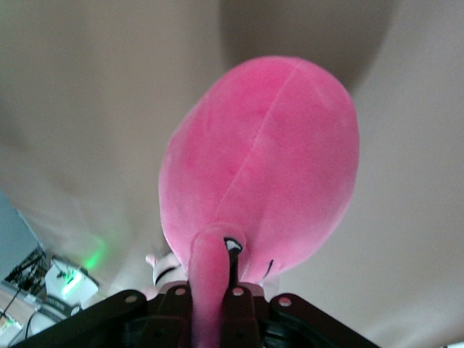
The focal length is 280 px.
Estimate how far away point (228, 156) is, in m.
0.158
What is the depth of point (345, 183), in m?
0.168
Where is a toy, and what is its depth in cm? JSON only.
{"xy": [269, 160], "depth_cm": 15.4}
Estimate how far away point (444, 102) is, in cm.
23.8
